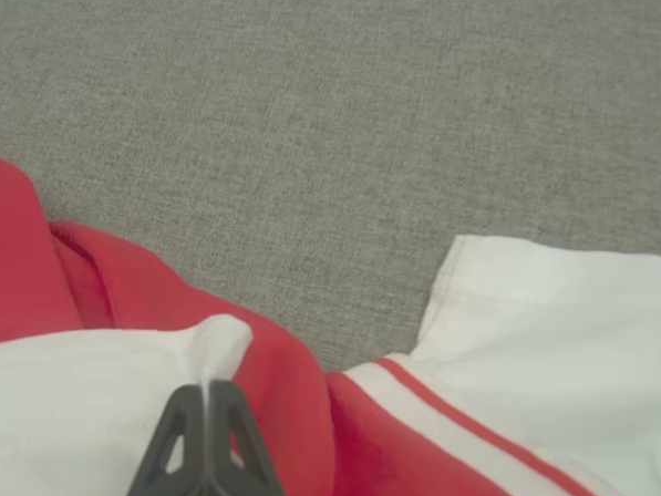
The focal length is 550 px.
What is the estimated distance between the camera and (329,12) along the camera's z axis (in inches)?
8.60

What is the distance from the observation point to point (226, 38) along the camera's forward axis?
0.210 m

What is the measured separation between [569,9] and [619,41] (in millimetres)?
21

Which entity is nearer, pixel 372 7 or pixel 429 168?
pixel 429 168

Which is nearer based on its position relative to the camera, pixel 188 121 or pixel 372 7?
pixel 188 121

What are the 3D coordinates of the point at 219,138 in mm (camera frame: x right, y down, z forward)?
(-37, -36, 186)

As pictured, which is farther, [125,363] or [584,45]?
[584,45]

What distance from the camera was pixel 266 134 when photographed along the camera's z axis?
187 mm

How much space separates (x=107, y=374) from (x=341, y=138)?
111 mm

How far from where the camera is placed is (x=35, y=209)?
15.4cm

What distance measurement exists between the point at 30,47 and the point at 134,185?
0.085 metres

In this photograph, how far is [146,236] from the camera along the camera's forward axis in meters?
0.166

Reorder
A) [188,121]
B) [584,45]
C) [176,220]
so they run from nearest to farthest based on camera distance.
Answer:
1. [176,220]
2. [188,121]
3. [584,45]

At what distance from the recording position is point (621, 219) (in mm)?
178

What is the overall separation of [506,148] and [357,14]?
7.5cm

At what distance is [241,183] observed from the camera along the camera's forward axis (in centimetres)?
17.7

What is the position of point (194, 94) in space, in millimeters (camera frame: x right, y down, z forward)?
(-47, -53, 195)

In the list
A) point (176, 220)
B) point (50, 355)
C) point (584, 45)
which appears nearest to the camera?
point (50, 355)

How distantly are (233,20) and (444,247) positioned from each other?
11.7 centimetres

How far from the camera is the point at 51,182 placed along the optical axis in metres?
0.174

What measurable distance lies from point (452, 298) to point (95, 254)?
97 millimetres

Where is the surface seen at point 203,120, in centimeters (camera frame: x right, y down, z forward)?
(-4.3, -4.3, 19.0)

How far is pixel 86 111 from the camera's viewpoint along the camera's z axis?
0.190 meters
